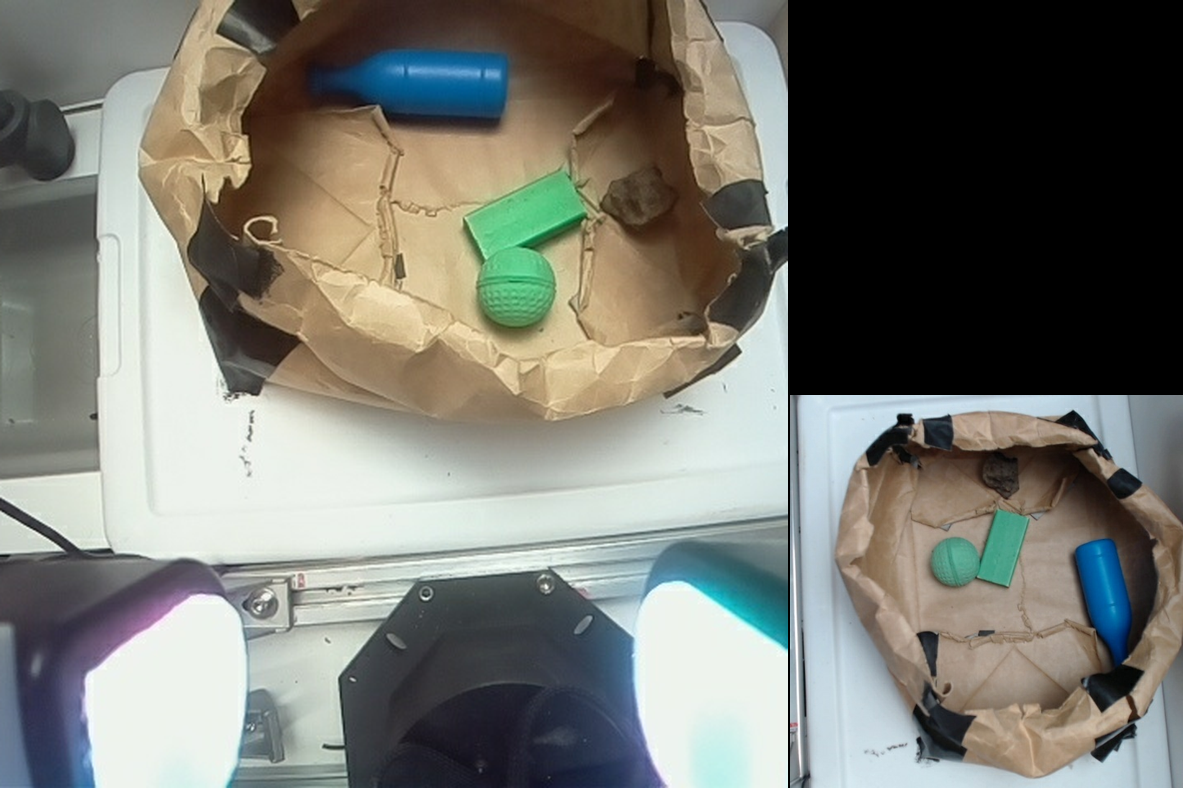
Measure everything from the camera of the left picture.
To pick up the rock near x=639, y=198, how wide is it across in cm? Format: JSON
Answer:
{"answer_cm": 3.2}
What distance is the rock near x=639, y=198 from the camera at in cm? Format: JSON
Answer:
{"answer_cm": 28.0}
